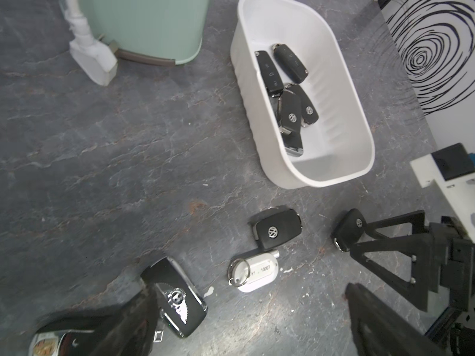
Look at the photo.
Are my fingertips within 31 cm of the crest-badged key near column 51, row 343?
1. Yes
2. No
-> 1.
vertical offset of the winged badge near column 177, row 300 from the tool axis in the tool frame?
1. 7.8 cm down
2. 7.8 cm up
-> 1.
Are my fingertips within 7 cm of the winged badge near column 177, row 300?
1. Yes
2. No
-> 2.
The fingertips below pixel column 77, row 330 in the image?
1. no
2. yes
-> 1.
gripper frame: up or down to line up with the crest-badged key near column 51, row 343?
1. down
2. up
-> 1.
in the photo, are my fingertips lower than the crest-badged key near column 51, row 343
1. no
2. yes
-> 1.
